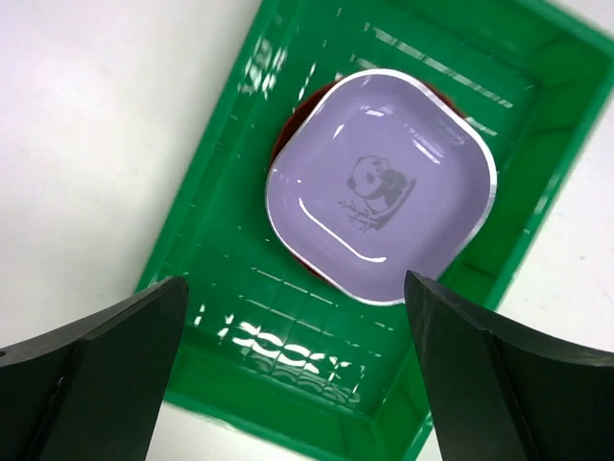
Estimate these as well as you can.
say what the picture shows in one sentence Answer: A lavender dish with a panda print sits over a reddish-brown object in a green bin on a white surface, with two dark gripper fingers at the lower edge.
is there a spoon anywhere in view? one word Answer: No
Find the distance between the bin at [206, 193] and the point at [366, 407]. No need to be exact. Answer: Roughly 24 centimeters
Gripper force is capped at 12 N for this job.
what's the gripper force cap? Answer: 12 N
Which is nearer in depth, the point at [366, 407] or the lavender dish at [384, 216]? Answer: The lavender dish at [384, 216]
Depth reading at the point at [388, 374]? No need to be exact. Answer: Roughly 34 centimeters
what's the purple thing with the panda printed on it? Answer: It's a shallow square dish with rounded corners.
